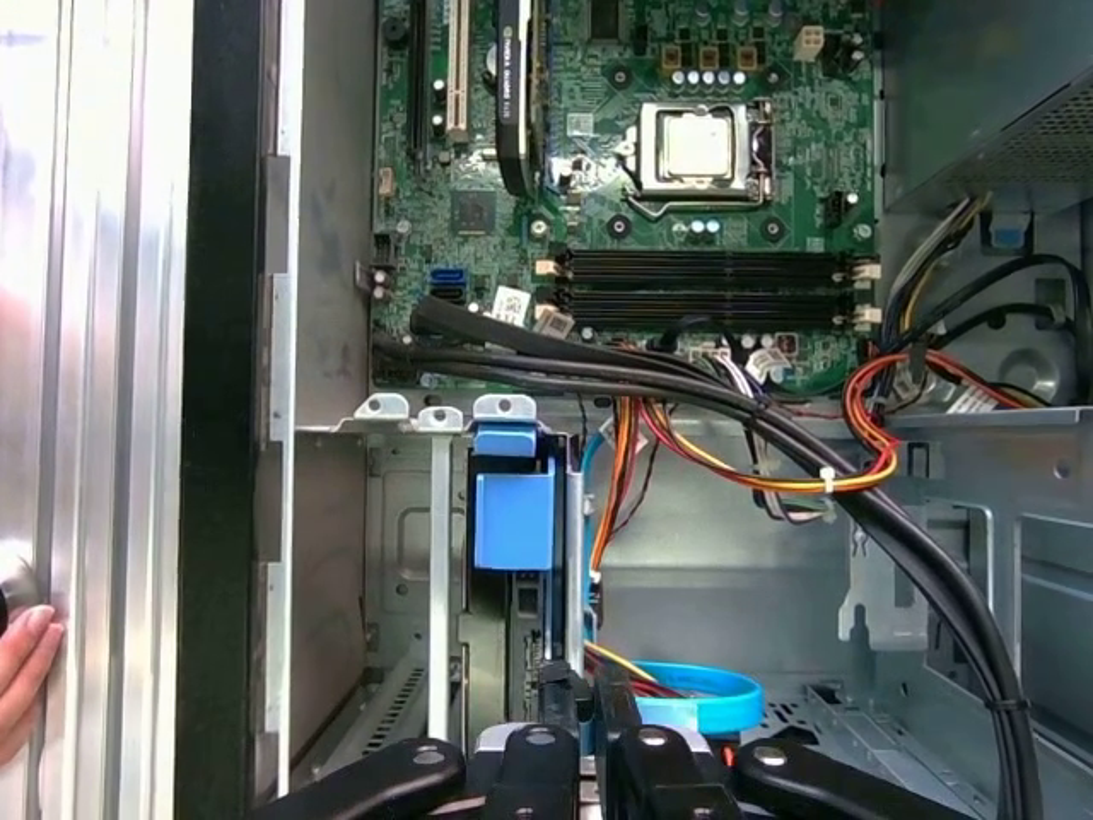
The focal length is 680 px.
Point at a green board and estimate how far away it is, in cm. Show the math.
Location: (450, 214)
Opposite edges: (376, 170), (873, 158)
Size in the image = √((873 - 376)² + (170 - 158)²) = 497 px
Actual size ≈ 24.5 cm
Distance from the camera = focal length × actual size / size in the image = 680 × 24.5 / 497 = 33.5 cm
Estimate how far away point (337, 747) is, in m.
0.242
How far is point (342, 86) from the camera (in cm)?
28.8
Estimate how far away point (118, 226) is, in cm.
34.8
